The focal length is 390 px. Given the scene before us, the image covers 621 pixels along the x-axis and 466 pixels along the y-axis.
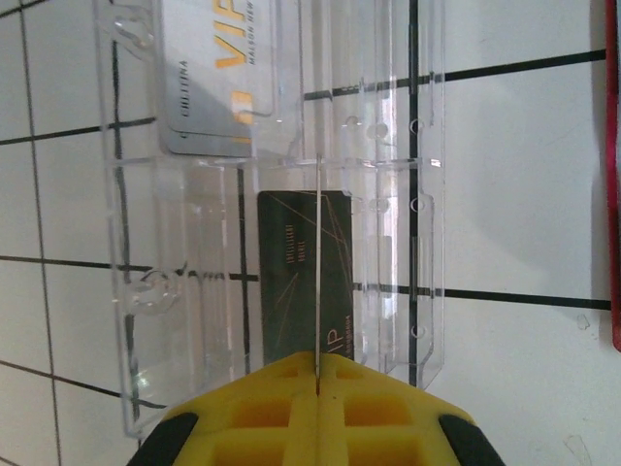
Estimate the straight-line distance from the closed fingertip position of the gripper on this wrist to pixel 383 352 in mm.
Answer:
113

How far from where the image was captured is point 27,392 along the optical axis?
1.123 ft

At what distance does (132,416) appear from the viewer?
28.6 cm

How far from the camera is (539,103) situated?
0.159 metres

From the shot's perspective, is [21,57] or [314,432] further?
[21,57]

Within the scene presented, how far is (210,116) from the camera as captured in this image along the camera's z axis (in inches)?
5.13

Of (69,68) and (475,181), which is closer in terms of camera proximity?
(475,181)

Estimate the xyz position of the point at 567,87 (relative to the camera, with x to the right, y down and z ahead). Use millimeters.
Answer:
(105, -60, 155)

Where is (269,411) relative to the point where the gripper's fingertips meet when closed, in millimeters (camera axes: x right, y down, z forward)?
(-9, -1, -22)

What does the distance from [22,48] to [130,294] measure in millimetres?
216

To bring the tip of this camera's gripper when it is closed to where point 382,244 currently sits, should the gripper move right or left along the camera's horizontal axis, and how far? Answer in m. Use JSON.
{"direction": "right", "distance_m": 0.036}

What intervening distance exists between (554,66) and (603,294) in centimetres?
9.6

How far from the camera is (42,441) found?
0.339 meters

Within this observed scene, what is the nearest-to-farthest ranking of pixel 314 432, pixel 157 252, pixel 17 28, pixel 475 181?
pixel 314 432 < pixel 475 181 < pixel 157 252 < pixel 17 28

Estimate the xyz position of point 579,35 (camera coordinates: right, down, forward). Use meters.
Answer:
(0.108, -0.079, 0.151)

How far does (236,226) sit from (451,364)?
13.8 cm

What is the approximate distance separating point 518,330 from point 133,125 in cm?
25.7

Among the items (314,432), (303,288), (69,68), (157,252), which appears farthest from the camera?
(69,68)

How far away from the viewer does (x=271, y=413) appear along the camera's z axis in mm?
71

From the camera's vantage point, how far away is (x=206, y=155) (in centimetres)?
13.2

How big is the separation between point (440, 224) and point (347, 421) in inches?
5.24

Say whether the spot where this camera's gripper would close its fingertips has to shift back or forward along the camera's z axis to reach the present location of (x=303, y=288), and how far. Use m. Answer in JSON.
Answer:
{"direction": "forward", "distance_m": 0.058}

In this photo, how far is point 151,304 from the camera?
26.6 cm

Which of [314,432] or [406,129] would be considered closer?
[314,432]

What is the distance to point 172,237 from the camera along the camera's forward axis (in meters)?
0.252

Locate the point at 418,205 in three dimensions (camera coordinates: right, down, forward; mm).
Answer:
(53, -14, 184)

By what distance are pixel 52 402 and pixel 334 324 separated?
304mm
